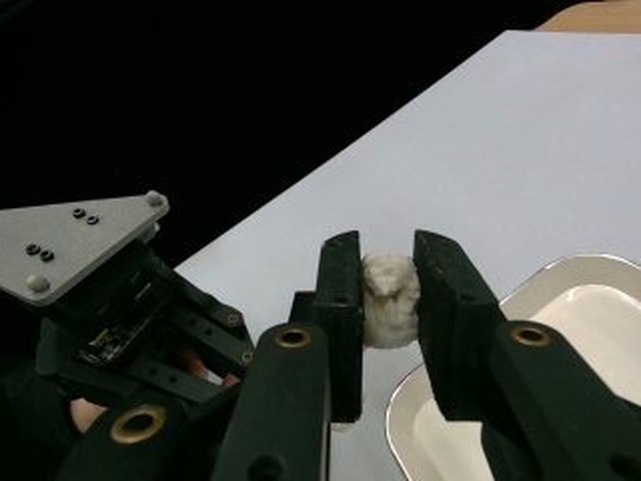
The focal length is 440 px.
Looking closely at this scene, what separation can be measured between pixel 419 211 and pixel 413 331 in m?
0.278

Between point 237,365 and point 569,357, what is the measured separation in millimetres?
143

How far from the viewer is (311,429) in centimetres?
5.4

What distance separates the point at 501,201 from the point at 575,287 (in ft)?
0.337

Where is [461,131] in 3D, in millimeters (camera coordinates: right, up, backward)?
(138, 106, -415)

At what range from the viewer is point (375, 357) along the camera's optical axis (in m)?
0.272

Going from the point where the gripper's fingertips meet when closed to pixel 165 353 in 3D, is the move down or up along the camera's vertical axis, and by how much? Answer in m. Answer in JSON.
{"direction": "down", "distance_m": 0.044}

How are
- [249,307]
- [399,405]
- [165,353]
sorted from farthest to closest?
[249,307]
[399,405]
[165,353]

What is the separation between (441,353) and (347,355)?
18 millimetres

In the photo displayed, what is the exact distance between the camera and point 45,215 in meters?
0.156

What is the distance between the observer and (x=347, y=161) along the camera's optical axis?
499 mm

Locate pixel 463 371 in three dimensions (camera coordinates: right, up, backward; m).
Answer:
(0.026, -0.024, -0.077)

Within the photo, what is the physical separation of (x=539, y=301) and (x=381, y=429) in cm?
11.1

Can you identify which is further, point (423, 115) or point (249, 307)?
point (423, 115)

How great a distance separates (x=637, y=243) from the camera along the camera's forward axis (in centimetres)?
22.9

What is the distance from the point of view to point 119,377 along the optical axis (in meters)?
0.172

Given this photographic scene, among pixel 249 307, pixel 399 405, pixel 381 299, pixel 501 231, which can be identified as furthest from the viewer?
pixel 249 307

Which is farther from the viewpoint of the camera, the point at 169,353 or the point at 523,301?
the point at 523,301

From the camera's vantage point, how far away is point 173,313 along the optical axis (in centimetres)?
19.4

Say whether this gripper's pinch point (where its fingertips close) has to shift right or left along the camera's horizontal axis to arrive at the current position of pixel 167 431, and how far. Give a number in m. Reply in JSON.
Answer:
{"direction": "left", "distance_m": 0.036}

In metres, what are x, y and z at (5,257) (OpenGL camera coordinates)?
(-0.100, -0.005, -0.145)

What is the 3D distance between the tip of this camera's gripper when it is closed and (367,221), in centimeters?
28.0

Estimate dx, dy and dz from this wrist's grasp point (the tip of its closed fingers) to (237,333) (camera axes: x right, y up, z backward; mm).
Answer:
(-53, -35, -83)

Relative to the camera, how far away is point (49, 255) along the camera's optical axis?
0.479ft

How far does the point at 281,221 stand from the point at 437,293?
400mm

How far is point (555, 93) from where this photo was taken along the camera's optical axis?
376 mm

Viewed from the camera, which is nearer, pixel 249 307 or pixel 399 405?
pixel 399 405
